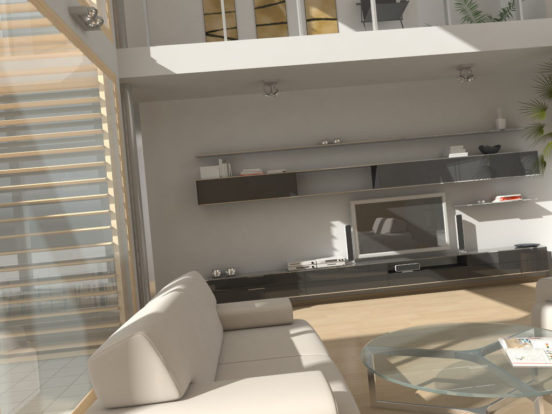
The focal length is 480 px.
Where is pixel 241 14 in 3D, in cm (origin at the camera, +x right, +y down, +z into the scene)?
(-43, -244, 604)

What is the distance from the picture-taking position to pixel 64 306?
2.96m

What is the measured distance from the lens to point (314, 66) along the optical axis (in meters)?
5.07

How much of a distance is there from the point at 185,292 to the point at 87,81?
2151 mm

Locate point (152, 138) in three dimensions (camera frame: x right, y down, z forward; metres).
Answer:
(-1.54, -0.85, 5.97)

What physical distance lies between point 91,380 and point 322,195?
15.2 ft

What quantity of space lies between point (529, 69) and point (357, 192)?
2.71 metres

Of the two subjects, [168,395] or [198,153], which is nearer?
[168,395]

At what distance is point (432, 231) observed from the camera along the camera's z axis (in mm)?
6073

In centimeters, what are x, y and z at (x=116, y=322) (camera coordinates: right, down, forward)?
(-134, 97, 402)

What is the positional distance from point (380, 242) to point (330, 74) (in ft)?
7.09

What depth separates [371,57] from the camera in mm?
5019

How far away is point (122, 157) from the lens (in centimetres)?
470

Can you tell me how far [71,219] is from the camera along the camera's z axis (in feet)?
10.6

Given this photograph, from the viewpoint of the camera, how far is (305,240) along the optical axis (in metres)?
6.07

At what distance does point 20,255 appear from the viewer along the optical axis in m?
2.45

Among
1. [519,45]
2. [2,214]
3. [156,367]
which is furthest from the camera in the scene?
[519,45]

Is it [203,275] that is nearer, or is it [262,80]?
[262,80]

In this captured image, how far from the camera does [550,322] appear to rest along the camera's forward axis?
122 inches

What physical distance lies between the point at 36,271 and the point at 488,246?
5426 millimetres

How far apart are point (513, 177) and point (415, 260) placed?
1571 millimetres

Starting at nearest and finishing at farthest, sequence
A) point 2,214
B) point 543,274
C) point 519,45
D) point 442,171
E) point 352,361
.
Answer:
point 2,214 → point 352,361 → point 519,45 → point 442,171 → point 543,274

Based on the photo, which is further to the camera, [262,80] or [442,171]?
[442,171]
